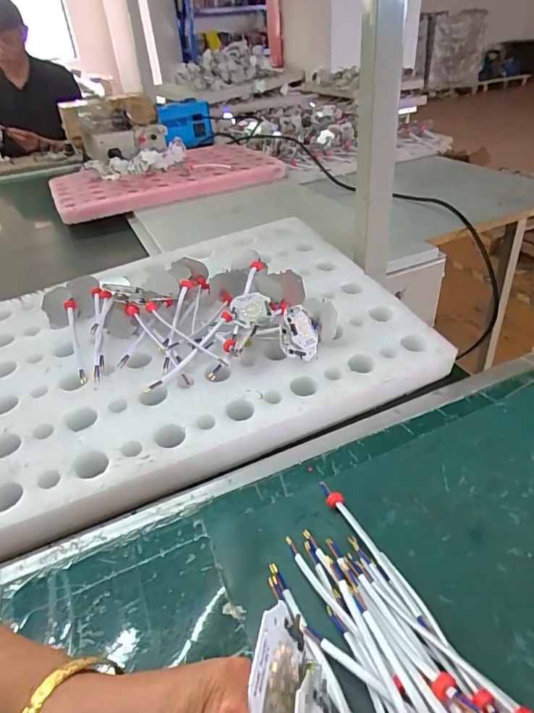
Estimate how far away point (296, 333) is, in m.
0.47
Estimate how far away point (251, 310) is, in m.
0.51
